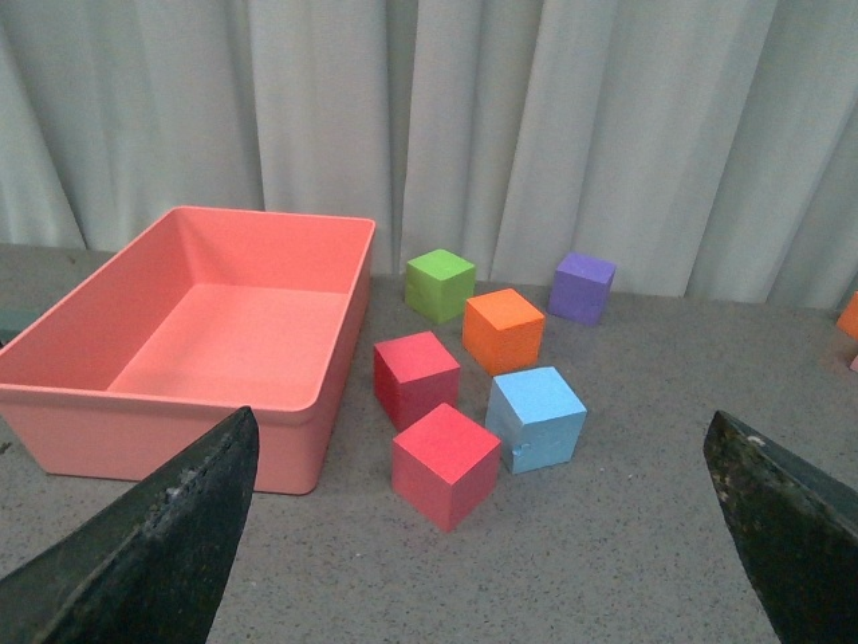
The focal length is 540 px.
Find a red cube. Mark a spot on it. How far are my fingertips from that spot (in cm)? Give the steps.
Where the fingertips would meet: at (482, 427), depth ≈ 10.2 cm
Red cube: at (445, 455), depth ≈ 38.6 cm
Forward = object depth - fingertip depth = 38.6 - 10.2 = 28.4 cm
Right of the fingertips ≈ 0.2 cm
Down from the fingertips ≈ 7.2 cm
Distance = √(forward² + right² + down²) = √(28.4² + 0.2² + 7.2²) = 29.3 cm
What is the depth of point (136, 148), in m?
0.681
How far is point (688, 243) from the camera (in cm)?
68.4
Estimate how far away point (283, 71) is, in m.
0.604
